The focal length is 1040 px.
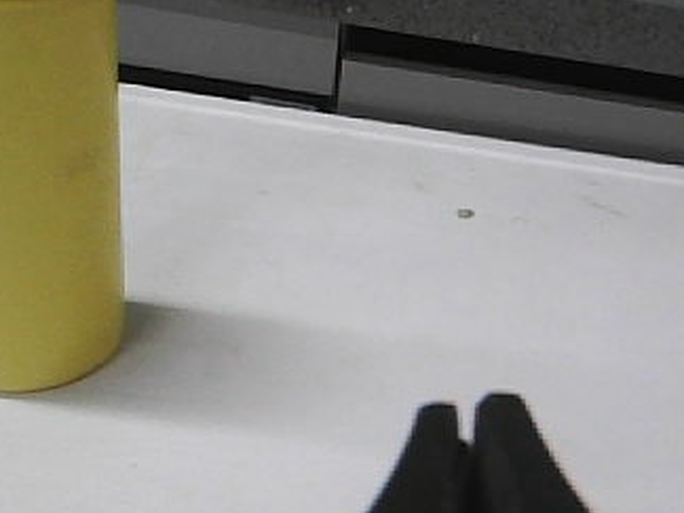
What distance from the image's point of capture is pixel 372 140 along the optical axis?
0.56 metres

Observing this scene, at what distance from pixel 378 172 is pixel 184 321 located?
0.520 ft

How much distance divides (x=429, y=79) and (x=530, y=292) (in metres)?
0.17

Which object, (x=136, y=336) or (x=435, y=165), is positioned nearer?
(x=136, y=336)

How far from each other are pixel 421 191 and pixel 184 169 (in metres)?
0.12

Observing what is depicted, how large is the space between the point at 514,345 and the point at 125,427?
152 mm

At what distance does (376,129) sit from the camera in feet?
1.89

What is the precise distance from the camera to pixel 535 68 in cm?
58.2

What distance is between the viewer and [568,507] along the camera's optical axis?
0.09 metres

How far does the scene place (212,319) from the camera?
418 millimetres

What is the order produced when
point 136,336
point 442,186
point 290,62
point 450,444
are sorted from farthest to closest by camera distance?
point 290,62, point 442,186, point 136,336, point 450,444

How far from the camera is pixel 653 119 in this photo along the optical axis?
568mm

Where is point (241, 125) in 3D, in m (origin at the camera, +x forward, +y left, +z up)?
(0.566, 0.053, 0.070)

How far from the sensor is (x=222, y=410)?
37.3cm

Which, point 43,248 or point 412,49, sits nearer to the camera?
point 43,248

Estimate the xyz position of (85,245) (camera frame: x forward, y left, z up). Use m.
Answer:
(0.354, 0.083, 0.004)

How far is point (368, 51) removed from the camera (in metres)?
0.59

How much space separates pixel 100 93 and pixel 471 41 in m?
0.27

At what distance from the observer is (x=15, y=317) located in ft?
1.17

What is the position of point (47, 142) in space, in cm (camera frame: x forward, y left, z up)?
(32.4, 8.7, 3.5)

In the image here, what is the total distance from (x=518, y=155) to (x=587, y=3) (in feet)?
0.30

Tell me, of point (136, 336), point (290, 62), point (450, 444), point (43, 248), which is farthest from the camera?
point (290, 62)

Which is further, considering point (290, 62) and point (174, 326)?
point (290, 62)
